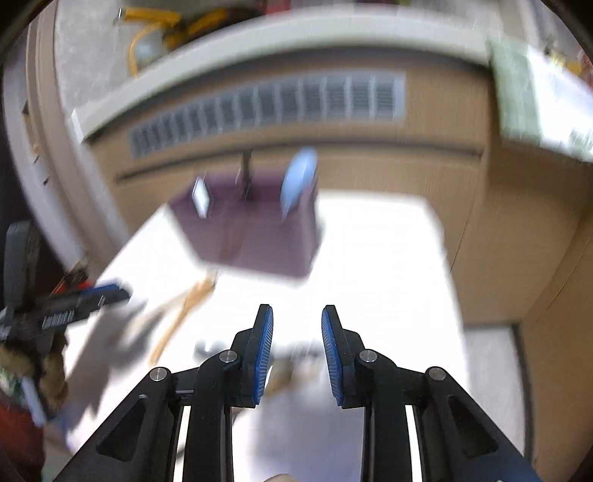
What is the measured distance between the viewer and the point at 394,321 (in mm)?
209

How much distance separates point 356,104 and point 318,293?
0.276 metres

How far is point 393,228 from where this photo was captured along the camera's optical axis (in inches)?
12.65

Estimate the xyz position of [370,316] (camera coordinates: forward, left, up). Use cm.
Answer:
(22.0, -7.5, -7.5)

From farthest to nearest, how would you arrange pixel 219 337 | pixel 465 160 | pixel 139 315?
pixel 465 160
pixel 139 315
pixel 219 337

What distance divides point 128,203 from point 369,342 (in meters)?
0.684

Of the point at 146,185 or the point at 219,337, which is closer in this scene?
the point at 219,337

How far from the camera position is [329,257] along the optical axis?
0.294m

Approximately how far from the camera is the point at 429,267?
254 millimetres

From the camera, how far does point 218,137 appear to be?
15.04 inches

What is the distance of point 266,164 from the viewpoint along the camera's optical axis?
15.74 inches

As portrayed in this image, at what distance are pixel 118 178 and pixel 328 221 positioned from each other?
0.578 m

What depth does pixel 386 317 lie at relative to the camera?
0.215 m

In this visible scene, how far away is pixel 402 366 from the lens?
0.561ft

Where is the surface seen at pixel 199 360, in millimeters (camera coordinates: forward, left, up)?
(201, 99, -121)

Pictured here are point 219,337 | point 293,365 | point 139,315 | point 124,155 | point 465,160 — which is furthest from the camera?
point 124,155

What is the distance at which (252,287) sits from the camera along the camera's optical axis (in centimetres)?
27.3

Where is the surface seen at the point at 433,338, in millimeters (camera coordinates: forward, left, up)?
(184, -133, -93)

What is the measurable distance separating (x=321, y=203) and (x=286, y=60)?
0.249 metres

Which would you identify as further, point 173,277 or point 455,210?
point 455,210

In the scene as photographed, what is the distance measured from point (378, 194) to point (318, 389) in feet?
1.063

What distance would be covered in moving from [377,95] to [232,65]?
23.4 cm

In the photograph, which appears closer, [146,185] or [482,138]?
[482,138]
